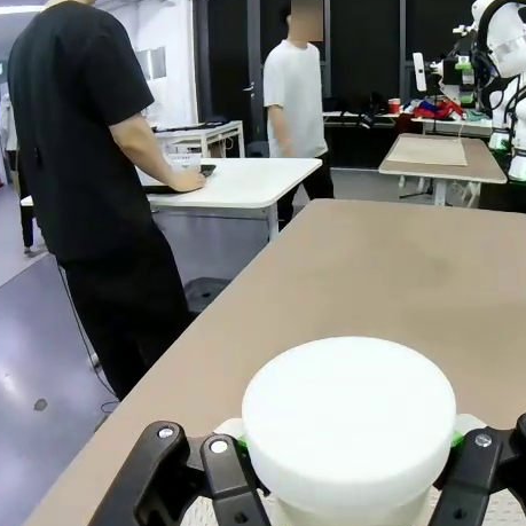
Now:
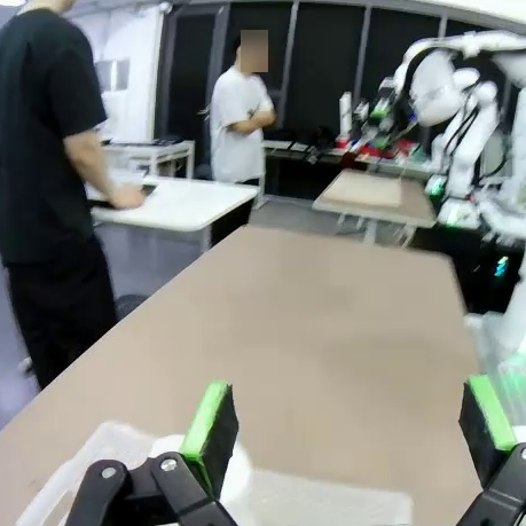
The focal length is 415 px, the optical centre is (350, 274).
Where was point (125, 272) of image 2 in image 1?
[188, 256]
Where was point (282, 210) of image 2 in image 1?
[340, 177]
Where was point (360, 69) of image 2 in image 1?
[403, 31]
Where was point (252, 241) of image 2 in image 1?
[328, 214]
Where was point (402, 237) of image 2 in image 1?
[467, 196]
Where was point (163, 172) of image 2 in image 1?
[214, 153]
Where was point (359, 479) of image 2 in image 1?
hidden
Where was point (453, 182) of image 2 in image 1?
[520, 137]
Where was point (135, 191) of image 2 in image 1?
[195, 173]
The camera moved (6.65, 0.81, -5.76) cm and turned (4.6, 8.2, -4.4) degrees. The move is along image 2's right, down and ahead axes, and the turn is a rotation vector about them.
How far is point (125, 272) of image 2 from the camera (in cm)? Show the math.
Match in image 1: (188, 256)
Lens distortion: too large to triangulate
Depth by eye ≈ 287.8 cm
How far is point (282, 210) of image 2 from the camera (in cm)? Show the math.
Match in image 1: (340, 177)
Lens distortion: small
Corrected for the turn = (340, 177) rotated by (-4.6, -8.2, 4.4) degrees = (287, 208)
Shift in x = 287 − 282 = 5 px, too small to triangulate
Depth by eye ≈ 471.3 cm
